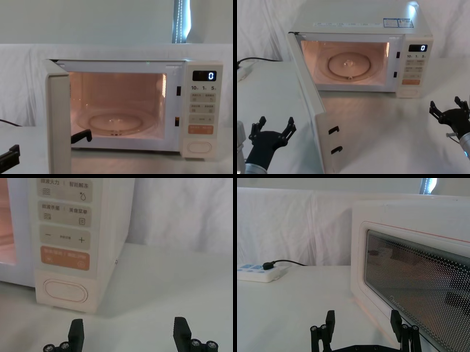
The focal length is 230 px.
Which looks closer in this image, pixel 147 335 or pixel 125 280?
pixel 147 335

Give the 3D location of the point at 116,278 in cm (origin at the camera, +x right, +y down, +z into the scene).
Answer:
(0.1, 2.3, 39.4)

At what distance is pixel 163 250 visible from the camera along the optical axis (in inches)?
20.08

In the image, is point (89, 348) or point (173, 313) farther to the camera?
point (173, 313)

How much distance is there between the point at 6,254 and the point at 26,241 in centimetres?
9.7

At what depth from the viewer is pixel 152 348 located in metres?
0.28

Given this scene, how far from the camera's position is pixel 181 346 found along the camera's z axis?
0.16 m

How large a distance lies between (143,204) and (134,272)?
22.1 cm

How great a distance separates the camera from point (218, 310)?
346mm

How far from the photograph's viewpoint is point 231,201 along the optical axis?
1.746ft

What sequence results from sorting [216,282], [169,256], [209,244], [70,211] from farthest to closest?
[209,244]
[169,256]
[216,282]
[70,211]

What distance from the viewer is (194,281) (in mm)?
411

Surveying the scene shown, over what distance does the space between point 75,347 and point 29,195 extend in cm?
16.0

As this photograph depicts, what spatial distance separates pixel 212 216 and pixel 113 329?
0.41 metres

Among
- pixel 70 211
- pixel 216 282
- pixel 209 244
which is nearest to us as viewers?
pixel 70 211

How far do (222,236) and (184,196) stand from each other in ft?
0.48

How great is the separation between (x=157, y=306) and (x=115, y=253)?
0.350 ft

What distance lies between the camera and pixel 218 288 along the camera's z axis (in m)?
0.40

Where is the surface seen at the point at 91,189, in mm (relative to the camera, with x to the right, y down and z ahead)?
(-24, -74, 217)

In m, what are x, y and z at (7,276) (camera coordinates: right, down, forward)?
(-0.153, 0.016, 0.321)

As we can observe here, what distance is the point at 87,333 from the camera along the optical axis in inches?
11.22

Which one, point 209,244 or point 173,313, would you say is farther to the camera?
point 209,244

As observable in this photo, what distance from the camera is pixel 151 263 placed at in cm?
45.3
